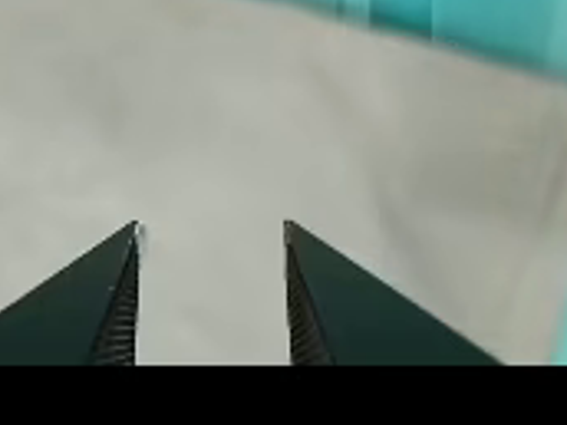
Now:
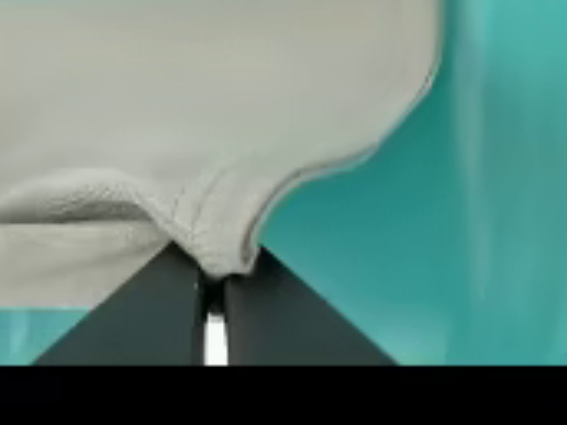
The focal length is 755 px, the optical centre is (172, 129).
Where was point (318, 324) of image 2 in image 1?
on the gripper
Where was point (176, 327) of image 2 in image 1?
on the gripper
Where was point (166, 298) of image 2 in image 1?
on the gripper
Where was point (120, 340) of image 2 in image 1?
on the gripper
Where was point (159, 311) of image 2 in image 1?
on the gripper
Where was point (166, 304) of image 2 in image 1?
on the gripper
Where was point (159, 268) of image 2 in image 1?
on the gripper
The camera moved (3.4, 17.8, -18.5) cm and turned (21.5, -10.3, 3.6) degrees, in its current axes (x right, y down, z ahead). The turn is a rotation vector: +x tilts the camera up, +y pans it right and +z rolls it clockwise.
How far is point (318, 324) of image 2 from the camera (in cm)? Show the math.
Match in image 1: it moves with the camera, so can't triangulate
Estimated depth ≈ 11.6 cm
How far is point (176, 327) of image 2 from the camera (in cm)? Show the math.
Match in image 1: it moves with the camera, so can't triangulate
Estimated depth ≈ 11.4 cm
